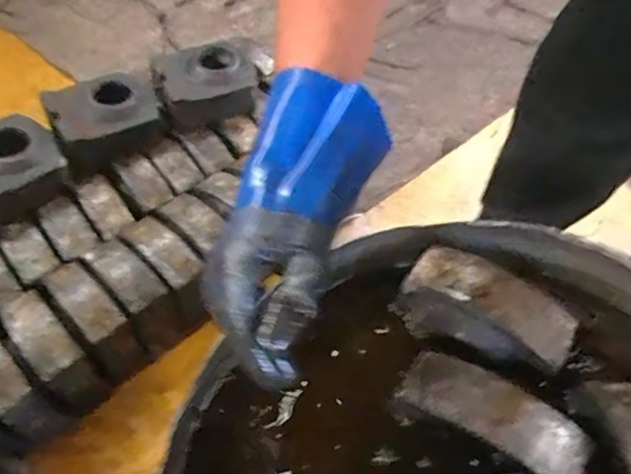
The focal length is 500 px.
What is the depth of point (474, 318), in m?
0.46
